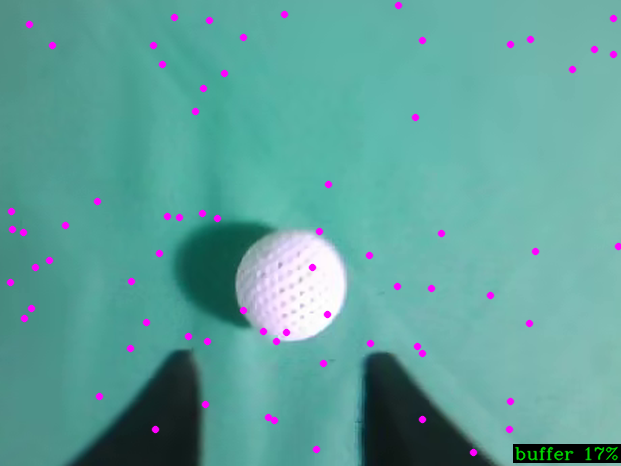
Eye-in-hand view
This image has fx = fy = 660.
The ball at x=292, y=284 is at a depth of 9.7 inches.
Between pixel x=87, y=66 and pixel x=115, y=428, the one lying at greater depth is pixel x=87, y=66.
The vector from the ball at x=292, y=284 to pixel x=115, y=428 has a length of 6.3 inches.
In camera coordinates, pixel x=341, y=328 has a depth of 11.3 inches.
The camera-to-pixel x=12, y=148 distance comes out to 11.2 inches.
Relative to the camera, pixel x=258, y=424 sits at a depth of 11.2 inches.
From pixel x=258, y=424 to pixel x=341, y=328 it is 2.1 inches.
